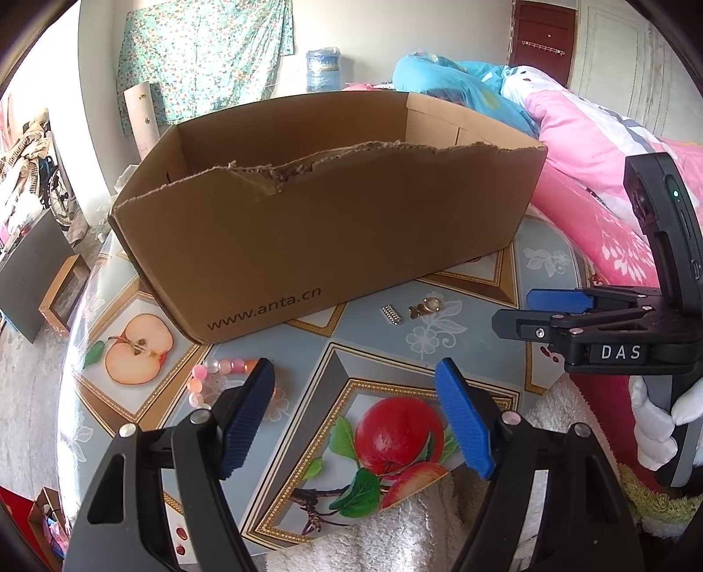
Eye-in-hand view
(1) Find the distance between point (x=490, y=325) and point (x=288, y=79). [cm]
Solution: 211.6cm
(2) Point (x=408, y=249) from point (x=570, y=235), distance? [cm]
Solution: 25.8cm
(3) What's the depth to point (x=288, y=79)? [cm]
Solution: 145.4cm
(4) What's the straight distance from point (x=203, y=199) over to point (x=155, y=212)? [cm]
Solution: 2.2cm
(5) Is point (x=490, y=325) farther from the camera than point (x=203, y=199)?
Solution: yes
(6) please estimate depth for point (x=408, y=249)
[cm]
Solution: 17.4cm
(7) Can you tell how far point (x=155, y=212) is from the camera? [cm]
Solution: 8.5cm
